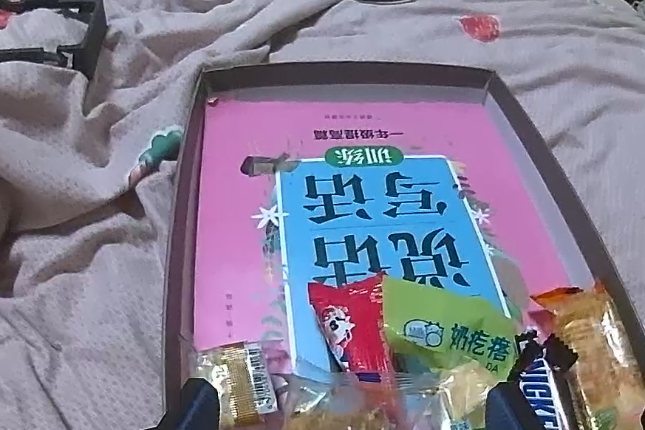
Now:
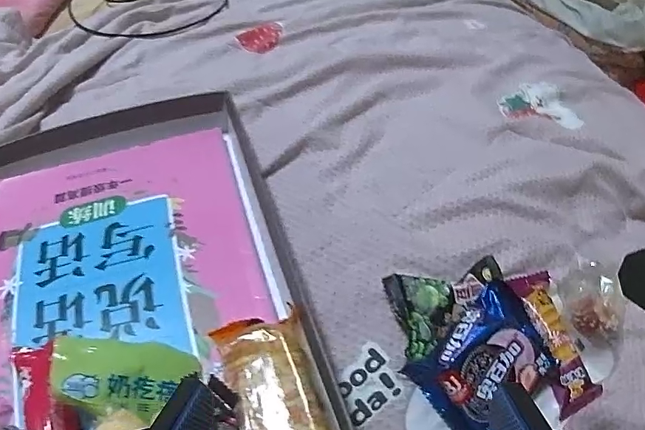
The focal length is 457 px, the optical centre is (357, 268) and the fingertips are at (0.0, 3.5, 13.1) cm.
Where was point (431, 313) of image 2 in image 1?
out of view
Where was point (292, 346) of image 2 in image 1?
[612, 316]
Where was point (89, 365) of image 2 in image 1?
[427, 311]
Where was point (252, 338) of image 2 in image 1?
[588, 303]
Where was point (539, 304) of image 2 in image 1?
out of view
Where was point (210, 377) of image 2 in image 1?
[548, 336]
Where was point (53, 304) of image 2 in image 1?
[337, 244]
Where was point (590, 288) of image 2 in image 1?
out of view
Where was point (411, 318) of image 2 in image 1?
out of view
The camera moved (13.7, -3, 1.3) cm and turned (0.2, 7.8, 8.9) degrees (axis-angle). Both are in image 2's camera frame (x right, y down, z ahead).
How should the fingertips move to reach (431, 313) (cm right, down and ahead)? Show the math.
Same point in image 1: out of view, so can't triangulate
Depth ≈ 24.2 cm
Right of the camera = (x − centre x) × depth / focal length = (431 − 357) × 24.2 / 457 = 3.9 cm
Down from the camera = (y − centre y) × depth / focal length = (313 − 268) × 24.2 / 457 = 2.4 cm
Offset = (right, down, depth) − fingertips = (3.9, 2.4, 24.2) − (0.0, 3.5, 13.1) = (3.9, -1.1, 11.1) cm
Would closing now pinch that exact spot? no
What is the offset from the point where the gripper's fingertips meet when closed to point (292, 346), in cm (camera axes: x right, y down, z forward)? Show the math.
Same point in image 1: (612, 316)
Lens distortion: too large to triangulate
Depth ≈ 21.2 cm
Right of the camera = (x − centre x) × depth / focal length = (292 − 357) × 21.2 / 457 = -3.0 cm
Down from the camera = (y − centre y) × depth / focal length = (346 − 268) × 21.2 / 457 = 3.6 cm
Offset = (right, down, depth) − fingertips = (-3.0, 3.6, 21.2) − (0.0, 3.5, 13.1) = (-3.0, 0.1, 8.1) cm
Would closing now pinch that exact spot? no
